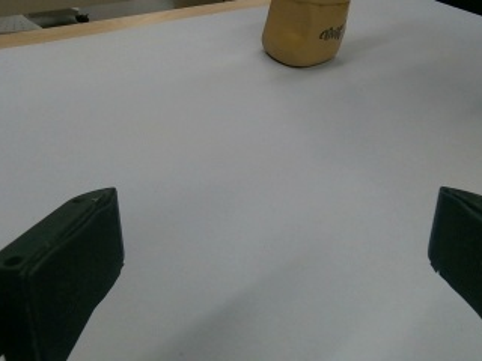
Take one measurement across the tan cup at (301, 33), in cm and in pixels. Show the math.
Actual size ≈ 7.7 cm
Edges: (264, 33), (342, 33)
Apparent size = 342 - 264 = 78 px
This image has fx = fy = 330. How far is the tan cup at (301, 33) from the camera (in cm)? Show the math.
Depth = focal length * actual size / apparent size = 330 * 7.7 / 78 = 32.6 cm
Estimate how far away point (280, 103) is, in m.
0.278
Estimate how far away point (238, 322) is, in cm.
14.4
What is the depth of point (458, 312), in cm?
15.5
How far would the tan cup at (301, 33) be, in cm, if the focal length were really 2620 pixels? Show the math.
Depth = focal length * actual size / apparent size = 2620 * 7.7 / 78 = 258.6 cm
